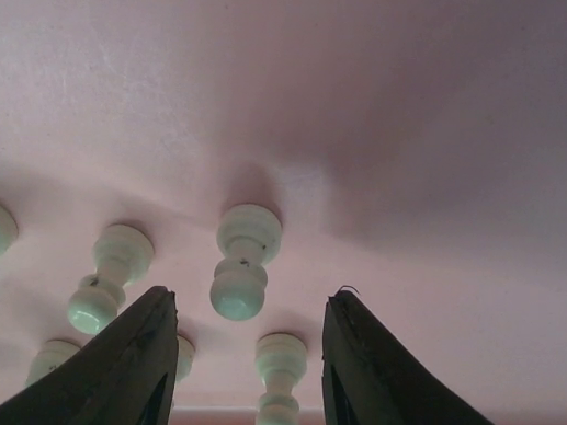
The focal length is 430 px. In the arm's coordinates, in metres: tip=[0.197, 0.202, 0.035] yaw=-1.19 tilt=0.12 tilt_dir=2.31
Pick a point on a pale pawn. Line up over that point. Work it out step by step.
Pale pawn: at (245, 274)
Spot straight below the gripper: (254, 313)
Gap right in the picture ~ -0.003 m
Gap up in the picture ~ 0.010 m
Picture right, in the arm's axes = (cos(yaw), sin(yaw)) = (cos(-1.19), sin(-1.19)) = (0.372, -0.928)
Picture up, in the arm's axes = (-sin(yaw), cos(yaw)) = (0.928, 0.372)
Move = gap right * picture right + gap up * picture up = -0.003 * (0.372, -0.928) + 0.010 * (0.928, 0.372) = (0.008, 0.007) m
Target = tip + move = (0.197, 0.202) + (0.008, 0.007) = (0.205, 0.209) m
Distance to move = sqrt(0.008**2 + 0.007**2) = 0.011 m
Lined up already (within 0.02 m)? 0.011 < 0.02, so yes
